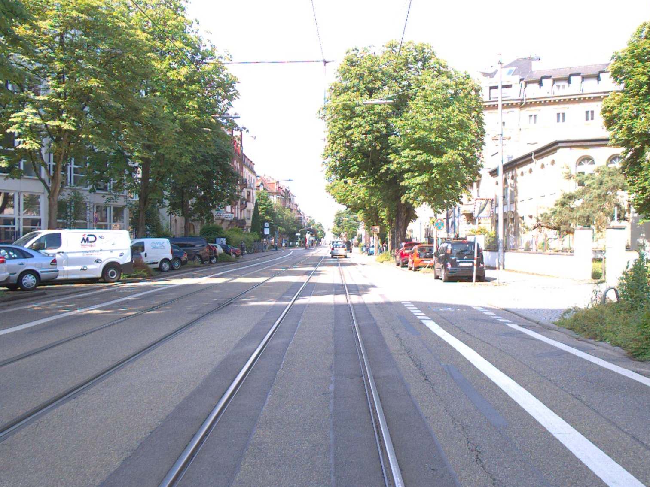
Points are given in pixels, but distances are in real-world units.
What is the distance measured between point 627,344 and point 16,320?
1120cm

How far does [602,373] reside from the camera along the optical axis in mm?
8290

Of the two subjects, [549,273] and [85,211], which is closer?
[549,273]

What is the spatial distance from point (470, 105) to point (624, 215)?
48.5ft

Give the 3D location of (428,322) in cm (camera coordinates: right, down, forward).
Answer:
(206, 148, 1367)

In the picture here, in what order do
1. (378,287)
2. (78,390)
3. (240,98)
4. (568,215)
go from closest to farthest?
1. (78,390)
2. (378,287)
3. (568,215)
4. (240,98)

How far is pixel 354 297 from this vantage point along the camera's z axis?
62.7 ft

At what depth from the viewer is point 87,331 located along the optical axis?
38.7ft

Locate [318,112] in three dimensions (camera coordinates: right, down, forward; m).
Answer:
(-0.48, -9.33, 51.93)

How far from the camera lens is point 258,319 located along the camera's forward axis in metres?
13.6

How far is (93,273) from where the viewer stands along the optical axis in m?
26.6

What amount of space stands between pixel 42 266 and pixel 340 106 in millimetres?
29362

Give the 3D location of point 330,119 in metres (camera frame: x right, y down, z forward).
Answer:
(0.40, -8.50, 49.76)

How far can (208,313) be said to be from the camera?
14845 mm

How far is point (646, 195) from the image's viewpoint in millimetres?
38575

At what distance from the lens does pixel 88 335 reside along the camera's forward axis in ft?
36.8

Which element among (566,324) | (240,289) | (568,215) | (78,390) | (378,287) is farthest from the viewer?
(568,215)

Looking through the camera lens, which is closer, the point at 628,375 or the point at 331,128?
the point at 628,375

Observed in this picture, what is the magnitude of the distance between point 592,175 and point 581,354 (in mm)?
34096

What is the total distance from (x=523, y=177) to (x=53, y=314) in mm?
46966

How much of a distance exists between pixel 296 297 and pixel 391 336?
755cm

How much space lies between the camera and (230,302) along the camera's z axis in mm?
17230

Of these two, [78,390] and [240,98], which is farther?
[240,98]
